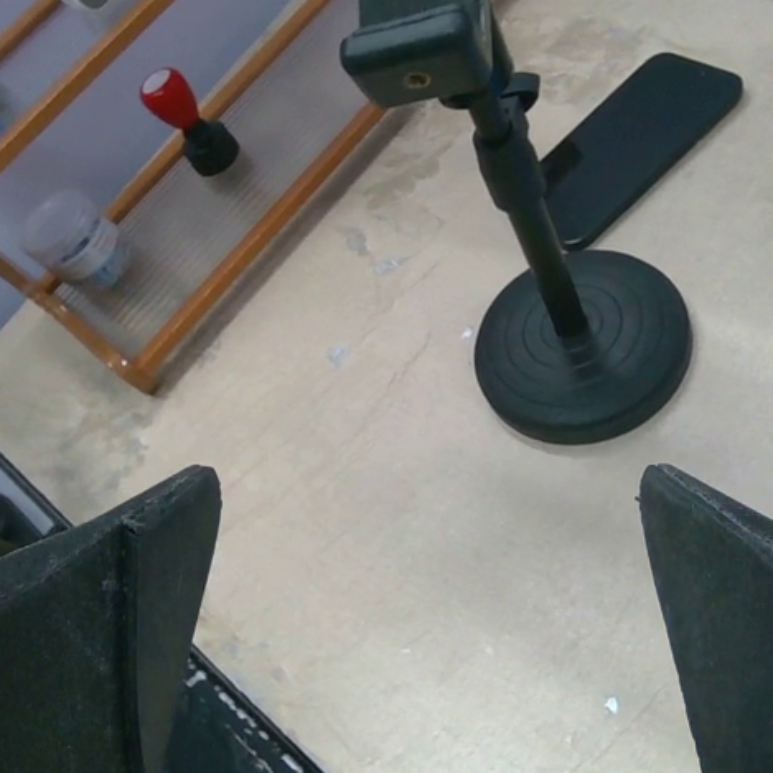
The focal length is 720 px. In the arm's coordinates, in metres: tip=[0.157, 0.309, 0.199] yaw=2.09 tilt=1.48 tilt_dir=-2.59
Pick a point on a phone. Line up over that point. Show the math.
Phone: pixel (638, 142)
Spot straight below the gripper: (609, 677)
Offset right in the image: about 0.061 m
Offset up in the image: about 0.296 m
Image right, in the arm's axes = (cos(yaw), sin(yaw)) = (cos(2.09), sin(2.09)) = (-0.496, 0.868)
Image up, in the arm's axes = (-sin(yaw), cos(yaw)) = (-0.868, -0.496)
Move = offset right * image right + offset up * image up = 0.061 * (-0.496, 0.868) + 0.296 * (-0.868, -0.496) = (-0.287, -0.094) m
Goal = tip + move = (0.157, 0.309) + (-0.287, -0.094) = (-0.130, 0.215) m
Distance to move = sqrt((-0.287)^2 + (-0.094)^2) = 0.302 m
Lined up to begin with (within 0.02 m)? 0.302 >= 0.02, so no
